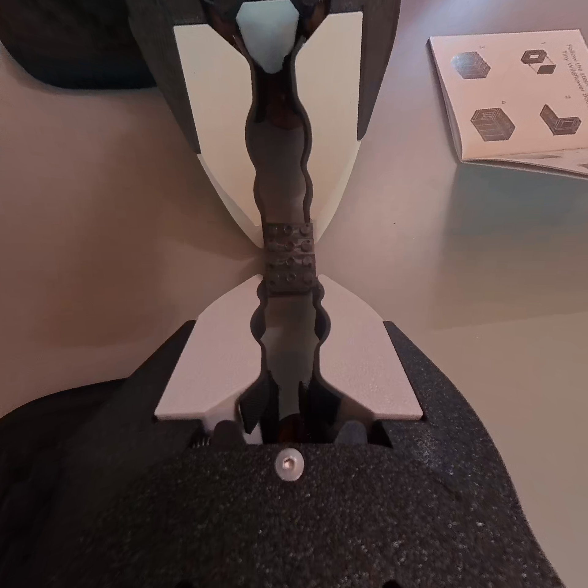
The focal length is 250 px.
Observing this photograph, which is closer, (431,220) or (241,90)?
(241,90)

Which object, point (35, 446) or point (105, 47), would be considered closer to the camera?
point (35, 446)

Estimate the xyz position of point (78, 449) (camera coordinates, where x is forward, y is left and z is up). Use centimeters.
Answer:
(11.1, 9.7, -7.0)

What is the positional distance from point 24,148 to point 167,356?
0.606ft

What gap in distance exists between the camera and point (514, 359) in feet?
0.484

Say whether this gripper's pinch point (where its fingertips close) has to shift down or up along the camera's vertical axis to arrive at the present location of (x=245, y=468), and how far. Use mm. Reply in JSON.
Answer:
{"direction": "down", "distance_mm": 43}

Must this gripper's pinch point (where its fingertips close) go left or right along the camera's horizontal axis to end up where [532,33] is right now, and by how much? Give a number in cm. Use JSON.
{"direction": "right", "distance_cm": 18.3}

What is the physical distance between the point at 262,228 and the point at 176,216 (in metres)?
0.061

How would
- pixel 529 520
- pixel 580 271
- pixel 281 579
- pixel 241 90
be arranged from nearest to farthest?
pixel 281 579 < pixel 241 90 < pixel 529 520 < pixel 580 271

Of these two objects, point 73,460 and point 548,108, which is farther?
point 548,108

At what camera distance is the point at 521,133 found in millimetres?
169

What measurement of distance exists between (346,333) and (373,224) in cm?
9.5

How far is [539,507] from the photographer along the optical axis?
0.135 metres

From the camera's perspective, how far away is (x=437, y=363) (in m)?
0.145

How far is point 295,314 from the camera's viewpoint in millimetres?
146

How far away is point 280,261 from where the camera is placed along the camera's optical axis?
120 millimetres

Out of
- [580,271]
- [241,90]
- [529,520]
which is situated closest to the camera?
[241,90]

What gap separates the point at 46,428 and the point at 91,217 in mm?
114

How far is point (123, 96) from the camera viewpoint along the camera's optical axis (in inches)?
6.41

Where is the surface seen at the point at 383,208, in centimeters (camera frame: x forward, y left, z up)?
(16.0, -5.8, 5.6)

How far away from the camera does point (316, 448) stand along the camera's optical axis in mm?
53

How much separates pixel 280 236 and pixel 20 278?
15.3cm

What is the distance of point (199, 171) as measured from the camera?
157 mm

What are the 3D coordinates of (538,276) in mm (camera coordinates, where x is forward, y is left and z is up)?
(157, -155, 11)

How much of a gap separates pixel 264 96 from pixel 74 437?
0.667ft

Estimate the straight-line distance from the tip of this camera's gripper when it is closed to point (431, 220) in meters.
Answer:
0.100

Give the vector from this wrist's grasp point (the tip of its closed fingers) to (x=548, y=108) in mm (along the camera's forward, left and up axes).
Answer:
(28, -180, 122)
